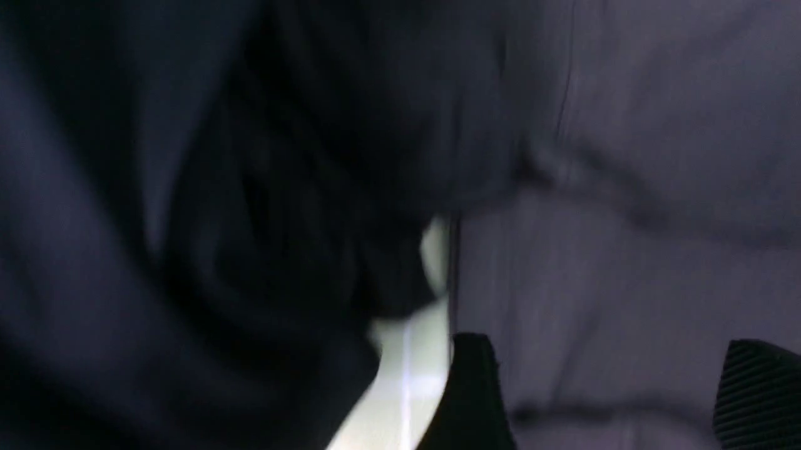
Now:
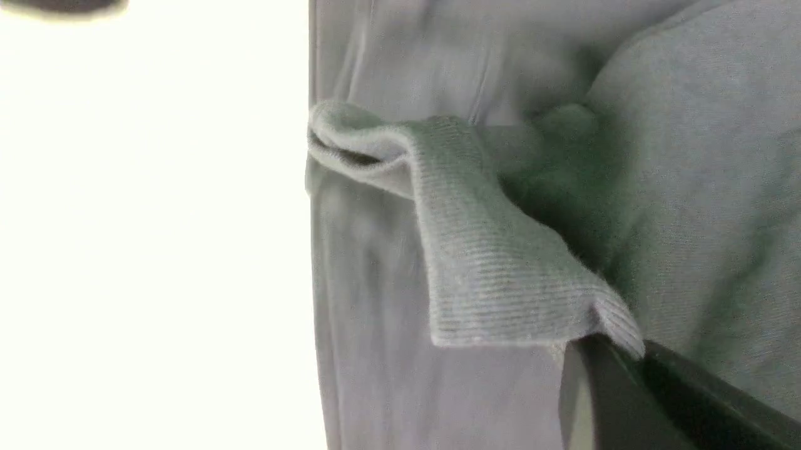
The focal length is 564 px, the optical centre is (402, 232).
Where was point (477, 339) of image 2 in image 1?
moved
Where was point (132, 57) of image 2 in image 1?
out of view
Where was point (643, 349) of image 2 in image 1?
on the gripper
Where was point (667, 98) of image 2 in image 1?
out of view
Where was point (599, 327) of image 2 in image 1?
moved
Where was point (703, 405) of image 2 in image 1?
on the gripper
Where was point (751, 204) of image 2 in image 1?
out of view
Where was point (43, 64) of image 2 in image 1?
out of view
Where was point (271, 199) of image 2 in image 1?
out of view
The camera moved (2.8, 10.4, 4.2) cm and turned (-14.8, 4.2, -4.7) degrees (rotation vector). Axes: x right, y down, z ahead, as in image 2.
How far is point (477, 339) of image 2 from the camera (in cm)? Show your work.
Same point in image 1: it moved, so can't triangulate
Depth: about 10.5 cm
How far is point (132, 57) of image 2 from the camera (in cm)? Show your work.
Same point in image 1: out of view, so can't triangulate
Depth: about 20.9 cm
